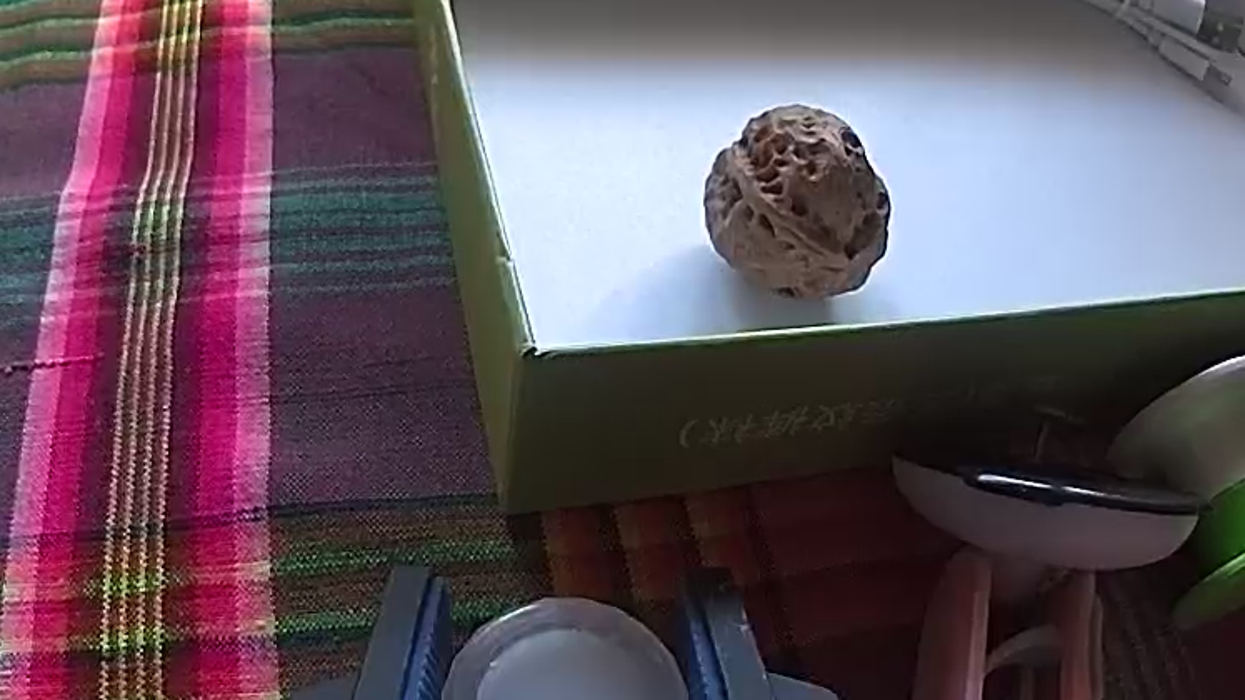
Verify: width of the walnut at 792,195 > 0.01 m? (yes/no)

yes

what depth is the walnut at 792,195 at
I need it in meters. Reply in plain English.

It's about 0.15 m away.

